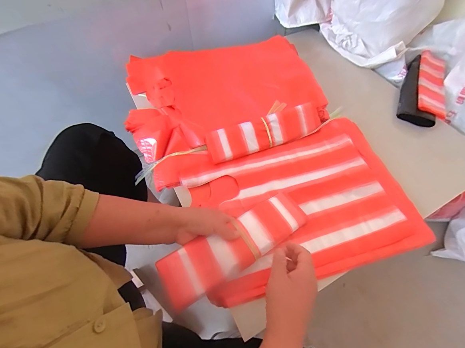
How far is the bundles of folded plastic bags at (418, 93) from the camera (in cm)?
71.2
